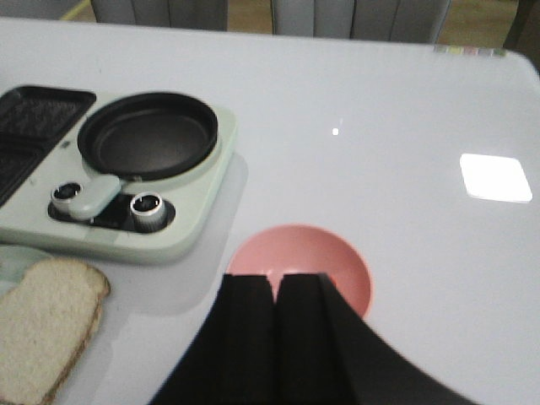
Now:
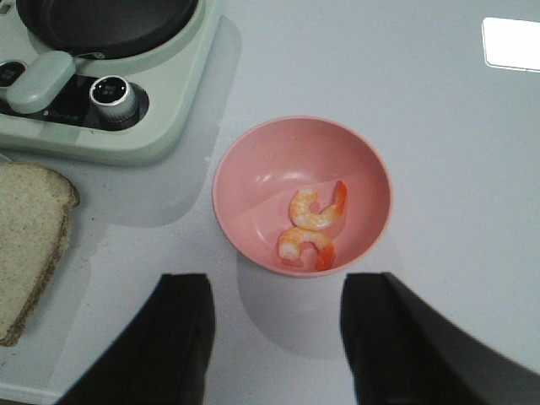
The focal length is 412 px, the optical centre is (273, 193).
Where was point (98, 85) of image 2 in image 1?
[138, 200]
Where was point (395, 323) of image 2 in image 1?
on the gripper
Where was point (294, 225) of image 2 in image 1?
hidden
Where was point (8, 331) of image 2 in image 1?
[43, 398]
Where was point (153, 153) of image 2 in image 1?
[175, 252]
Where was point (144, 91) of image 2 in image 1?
[172, 205]
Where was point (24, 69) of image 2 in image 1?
[79, 188]
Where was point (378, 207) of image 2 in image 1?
[358, 297]
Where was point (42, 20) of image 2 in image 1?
[96, 153]
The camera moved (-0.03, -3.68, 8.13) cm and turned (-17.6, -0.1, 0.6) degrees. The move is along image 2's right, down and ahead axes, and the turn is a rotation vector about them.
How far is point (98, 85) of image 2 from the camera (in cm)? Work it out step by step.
In image 1: (138, 200)
Lens distortion: small
With the camera's turn undone = (138, 200) rotated by (17.6, 0.1, -0.6) degrees = (132, 72)
Shift in x = 132 - 98 = 34 px
Pixels from centre = 132 - 273 = -141 px
Depth = (focal length · move right - pixels from centre · move ahead) / shift = (412 · (-0.03) - (-141) · 8.13) / 34 = (-12.36 - (-1146.33)) / 34 = 1133.97 / 34 = 33.4 cm
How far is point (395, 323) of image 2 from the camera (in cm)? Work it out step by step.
In image 1: it moves with the camera, so can't triangulate
Depth ≈ 8.9 cm
